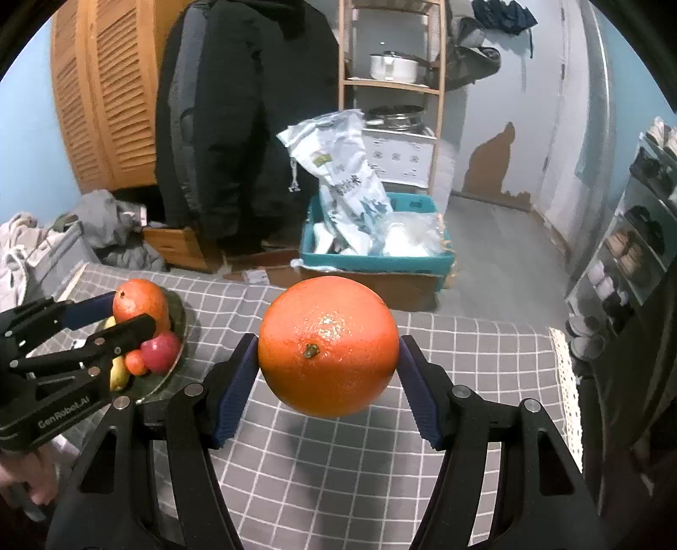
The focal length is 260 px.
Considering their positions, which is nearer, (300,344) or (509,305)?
(300,344)

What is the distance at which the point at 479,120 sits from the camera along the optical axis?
1140 mm

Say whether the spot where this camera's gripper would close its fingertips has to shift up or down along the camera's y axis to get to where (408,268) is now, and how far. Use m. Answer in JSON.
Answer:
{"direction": "up", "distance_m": 0.047}

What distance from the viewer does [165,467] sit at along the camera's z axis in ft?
0.749

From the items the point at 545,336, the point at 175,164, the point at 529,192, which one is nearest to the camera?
the point at 545,336

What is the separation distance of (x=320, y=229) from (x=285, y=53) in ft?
1.580

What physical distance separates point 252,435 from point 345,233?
0.466m

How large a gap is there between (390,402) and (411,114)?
80.1cm

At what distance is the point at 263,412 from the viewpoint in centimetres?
30.7

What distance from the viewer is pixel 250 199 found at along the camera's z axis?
70.6 centimetres

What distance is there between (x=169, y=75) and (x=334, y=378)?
0.795 metres

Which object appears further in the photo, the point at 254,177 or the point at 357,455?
the point at 254,177

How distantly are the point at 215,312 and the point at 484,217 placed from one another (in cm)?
151.7

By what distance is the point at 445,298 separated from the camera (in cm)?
91.9

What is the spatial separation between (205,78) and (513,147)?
5.426 feet

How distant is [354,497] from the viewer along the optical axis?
0.227m

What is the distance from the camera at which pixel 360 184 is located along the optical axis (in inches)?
25.24

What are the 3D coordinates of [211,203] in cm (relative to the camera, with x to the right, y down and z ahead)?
(-29.5, -17.8, 60.1)

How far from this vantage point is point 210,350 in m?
0.360

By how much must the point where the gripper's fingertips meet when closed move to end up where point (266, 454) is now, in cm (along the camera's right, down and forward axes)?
(-7.9, 19.3, 13.8)

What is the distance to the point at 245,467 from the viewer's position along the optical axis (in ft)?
0.815

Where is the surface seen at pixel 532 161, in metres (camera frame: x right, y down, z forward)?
(1.333, -0.729, 1.184)

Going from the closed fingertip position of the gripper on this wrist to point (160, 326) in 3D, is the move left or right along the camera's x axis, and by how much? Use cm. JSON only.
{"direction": "left", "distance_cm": 11.9}

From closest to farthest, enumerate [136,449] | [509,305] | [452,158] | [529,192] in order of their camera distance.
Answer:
1. [136,449]
2. [509,305]
3. [452,158]
4. [529,192]

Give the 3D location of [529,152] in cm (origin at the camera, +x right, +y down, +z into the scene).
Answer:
(128.3, -77.1, 115.6)

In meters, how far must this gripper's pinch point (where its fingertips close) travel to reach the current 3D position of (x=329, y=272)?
0.455

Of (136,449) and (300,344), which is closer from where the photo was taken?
(136,449)
